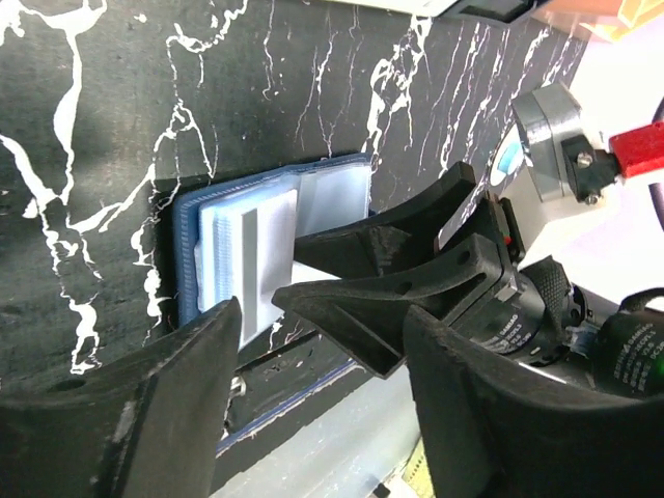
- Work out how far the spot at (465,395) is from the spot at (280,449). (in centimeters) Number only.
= 37.4
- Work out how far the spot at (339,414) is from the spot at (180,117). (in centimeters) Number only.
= 39.8
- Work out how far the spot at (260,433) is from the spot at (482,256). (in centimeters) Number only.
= 26.5
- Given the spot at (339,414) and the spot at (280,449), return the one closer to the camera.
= spot at (280,449)
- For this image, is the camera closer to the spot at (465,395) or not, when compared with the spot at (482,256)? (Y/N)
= Y.
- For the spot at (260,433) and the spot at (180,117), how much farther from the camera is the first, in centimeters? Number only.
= 17.2
